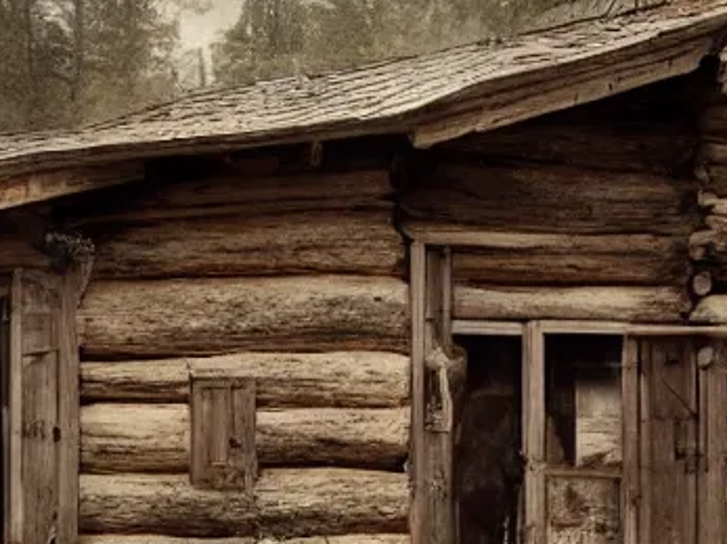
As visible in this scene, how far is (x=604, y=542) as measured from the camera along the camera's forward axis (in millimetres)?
13874

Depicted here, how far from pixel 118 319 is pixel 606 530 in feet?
12.6

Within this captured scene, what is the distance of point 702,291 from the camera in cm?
1361

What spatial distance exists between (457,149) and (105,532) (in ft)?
12.0

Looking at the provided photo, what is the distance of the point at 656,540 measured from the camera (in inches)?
533

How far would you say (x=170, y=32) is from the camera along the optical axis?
4863 centimetres

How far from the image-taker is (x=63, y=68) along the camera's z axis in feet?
151

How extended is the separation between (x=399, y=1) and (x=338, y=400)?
3633cm

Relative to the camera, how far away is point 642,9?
51.5 ft

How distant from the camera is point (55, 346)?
13.8 meters

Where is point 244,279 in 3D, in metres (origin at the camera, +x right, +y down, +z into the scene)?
(-0.83, 0.05, 13.45)

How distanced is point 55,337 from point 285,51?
3684 cm

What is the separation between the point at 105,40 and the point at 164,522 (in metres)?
34.0

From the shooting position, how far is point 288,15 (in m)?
53.5

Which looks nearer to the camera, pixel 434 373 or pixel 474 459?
pixel 434 373

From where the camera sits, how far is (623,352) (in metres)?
13.7

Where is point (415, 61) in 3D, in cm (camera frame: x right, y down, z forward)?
(45, -183, 1645)

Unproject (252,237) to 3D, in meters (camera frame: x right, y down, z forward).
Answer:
(-0.77, -0.24, 13.42)

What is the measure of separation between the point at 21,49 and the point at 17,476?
3227 cm
